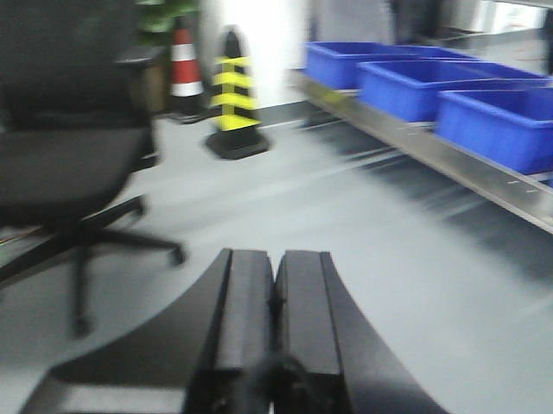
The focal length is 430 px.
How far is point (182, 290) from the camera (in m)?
1.375
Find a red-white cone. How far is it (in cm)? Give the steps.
Location: (187, 88)
Endpoints: (188, 29), (188, 122)
Size in the image = 122 - 29 = 93 px
Physical size ≈ 50.5 cm
Distance from the camera = focal length × physical size / size in the image = 430 × 50.5 / 93 = 233.5 cm
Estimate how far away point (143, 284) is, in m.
1.402
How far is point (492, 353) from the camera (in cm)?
116.4
